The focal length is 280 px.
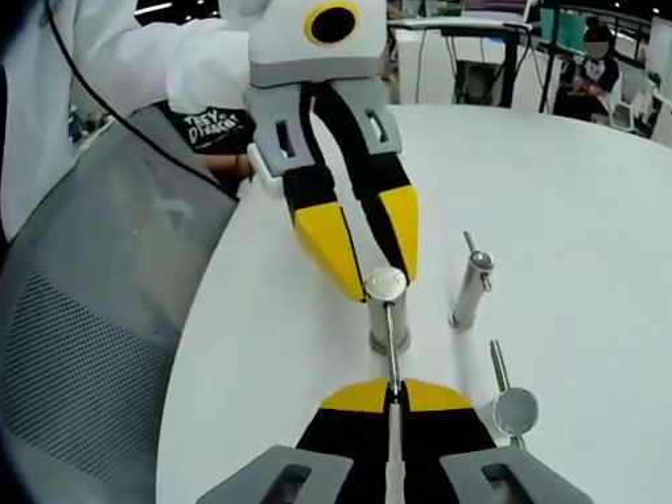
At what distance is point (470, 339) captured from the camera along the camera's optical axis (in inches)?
6.31

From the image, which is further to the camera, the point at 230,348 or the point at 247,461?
the point at 230,348

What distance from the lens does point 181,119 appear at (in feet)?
2.36

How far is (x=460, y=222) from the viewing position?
0.23 metres

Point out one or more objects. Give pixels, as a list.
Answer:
- grey mesh chair (86, 370)

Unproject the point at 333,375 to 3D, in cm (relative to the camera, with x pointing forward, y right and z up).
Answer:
(16.5, -0.4, -7.8)

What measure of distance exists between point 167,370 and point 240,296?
10.8 centimetres

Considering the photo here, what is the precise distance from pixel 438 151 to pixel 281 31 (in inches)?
10.59

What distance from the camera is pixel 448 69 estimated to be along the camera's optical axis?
1490 mm

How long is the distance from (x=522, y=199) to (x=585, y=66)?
2249mm

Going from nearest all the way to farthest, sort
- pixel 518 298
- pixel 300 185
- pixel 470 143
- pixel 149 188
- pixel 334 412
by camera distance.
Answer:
pixel 334 412
pixel 300 185
pixel 518 298
pixel 149 188
pixel 470 143

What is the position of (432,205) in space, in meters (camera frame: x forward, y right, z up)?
(0.254, 0.091, 0.046)

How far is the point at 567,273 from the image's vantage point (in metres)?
0.17

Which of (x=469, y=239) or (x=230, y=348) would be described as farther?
(x=230, y=348)

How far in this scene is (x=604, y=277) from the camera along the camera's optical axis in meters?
0.16

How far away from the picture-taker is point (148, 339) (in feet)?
0.67

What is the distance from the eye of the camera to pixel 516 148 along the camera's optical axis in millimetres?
308
